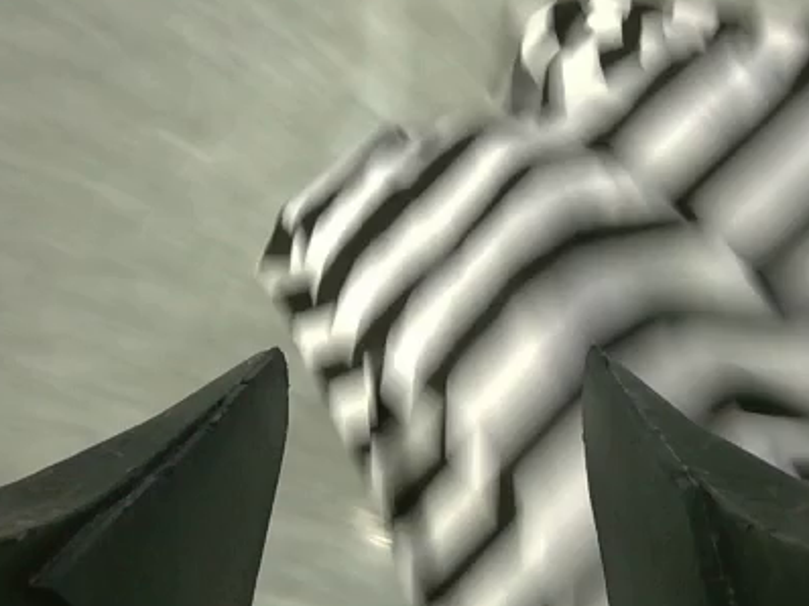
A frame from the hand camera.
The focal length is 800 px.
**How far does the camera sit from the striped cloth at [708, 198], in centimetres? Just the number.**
35.5

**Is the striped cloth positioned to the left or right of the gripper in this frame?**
right

